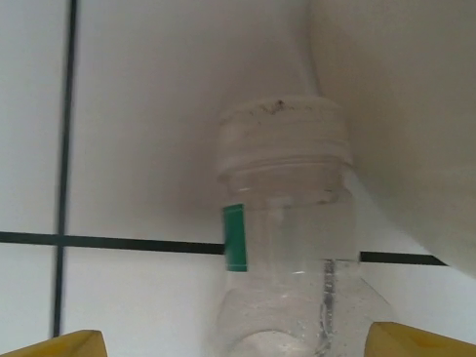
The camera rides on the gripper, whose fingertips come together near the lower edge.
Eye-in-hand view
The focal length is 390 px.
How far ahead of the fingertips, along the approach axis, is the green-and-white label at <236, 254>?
1.1 in
